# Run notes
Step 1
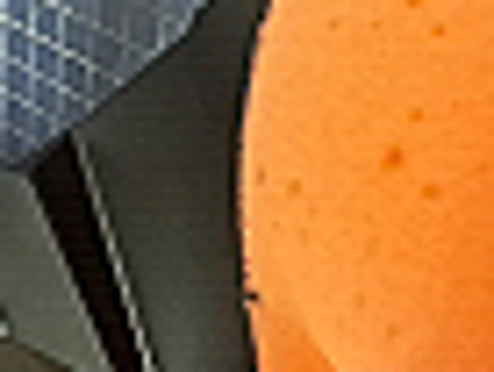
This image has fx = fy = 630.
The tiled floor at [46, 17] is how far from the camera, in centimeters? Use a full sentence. The depth of the tiled floor at [46, 17] is 86.3 cm.
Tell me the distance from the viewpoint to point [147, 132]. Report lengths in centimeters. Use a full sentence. The distance between the lens and point [147, 132] is 47.4 cm.
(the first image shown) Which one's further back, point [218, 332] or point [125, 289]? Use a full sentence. Comparing how far point [218, 332] and point [125, 289] are from the camera, the farther is point [125, 289].
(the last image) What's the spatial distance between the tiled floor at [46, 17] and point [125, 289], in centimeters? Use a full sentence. The straight-line distance between the tiled floor at [46, 17] and point [125, 289] is 48.1 cm.
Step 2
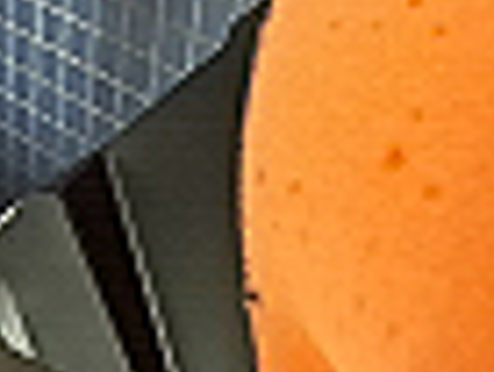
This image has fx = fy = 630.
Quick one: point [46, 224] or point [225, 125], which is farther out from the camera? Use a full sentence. Looking at point [225, 125] and point [46, 224], the one further back is point [46, 224].
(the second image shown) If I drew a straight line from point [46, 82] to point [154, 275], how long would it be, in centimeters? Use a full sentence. As the crow flies, point [46, 82] to point [154, 275] is 51.3 cm.
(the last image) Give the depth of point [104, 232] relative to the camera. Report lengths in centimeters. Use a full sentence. Along the camera's viewing axis, point [104, 232] is 50.5 cm out.
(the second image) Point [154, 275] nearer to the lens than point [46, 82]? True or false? True
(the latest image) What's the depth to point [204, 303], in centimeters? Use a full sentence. Point [204, 303] is at a depth of 44.8 cm.
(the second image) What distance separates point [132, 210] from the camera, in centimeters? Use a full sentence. Point [132, 210] lies at roughly 51.2 cm from the camera.
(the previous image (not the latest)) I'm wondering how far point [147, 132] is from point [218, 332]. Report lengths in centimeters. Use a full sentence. The actual distance between point [218, 332] and point [147, 132] is close to 15.3 cm.
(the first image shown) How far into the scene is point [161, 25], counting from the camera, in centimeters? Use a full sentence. The image puts point [161, 25] at a depth of 75.2 cm.
